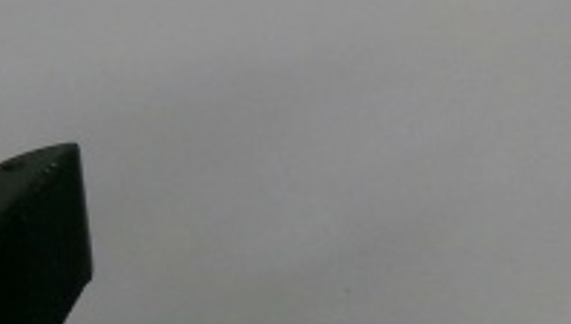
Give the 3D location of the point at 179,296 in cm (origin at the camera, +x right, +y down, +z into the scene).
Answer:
(-2.6, 3.3, 15.6)

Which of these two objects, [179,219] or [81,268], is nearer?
[81,268]

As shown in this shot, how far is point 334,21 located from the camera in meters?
0.219

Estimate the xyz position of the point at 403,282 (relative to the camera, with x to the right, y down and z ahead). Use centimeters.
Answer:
(3.1, 3.1, 16.3)

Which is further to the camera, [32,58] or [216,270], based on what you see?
[32,58]

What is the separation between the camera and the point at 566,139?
19.7cm

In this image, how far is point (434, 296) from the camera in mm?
162

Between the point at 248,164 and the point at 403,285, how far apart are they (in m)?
0.055

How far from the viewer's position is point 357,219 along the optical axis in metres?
0.173

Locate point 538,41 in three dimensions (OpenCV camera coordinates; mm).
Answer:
(92, -44, 223)

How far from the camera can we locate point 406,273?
0.541 ft

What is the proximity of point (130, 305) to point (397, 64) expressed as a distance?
0.116 m

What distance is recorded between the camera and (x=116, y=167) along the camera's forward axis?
17.6 cm

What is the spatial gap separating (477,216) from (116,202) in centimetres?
10.1

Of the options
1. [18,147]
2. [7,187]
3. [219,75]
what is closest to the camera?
[7,187]

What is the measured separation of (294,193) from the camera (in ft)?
0.579

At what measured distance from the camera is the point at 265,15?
0.218m

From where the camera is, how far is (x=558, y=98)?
8.15 inches

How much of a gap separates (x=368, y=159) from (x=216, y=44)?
6.5cm

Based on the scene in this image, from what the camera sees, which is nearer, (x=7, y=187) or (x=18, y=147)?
(x=7, y=187)

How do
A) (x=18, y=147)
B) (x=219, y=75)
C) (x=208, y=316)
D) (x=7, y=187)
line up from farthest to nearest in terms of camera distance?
1. (x=219, y=75)
2. (x=18, y=147)
3. (x=208, y=316)
4. (x=7, y=187)

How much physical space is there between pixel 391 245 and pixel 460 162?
0.038 m
